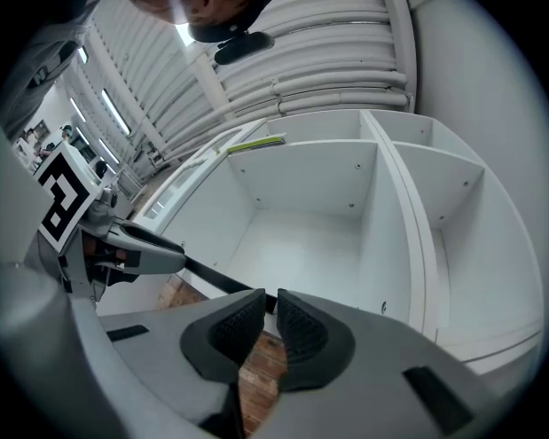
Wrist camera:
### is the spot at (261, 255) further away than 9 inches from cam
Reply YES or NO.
YES

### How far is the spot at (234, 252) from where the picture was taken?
17.6 inches

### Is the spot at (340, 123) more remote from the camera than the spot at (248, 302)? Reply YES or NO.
YES

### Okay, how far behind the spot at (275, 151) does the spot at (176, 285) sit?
8.1 inches

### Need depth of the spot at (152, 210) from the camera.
14.3 inches

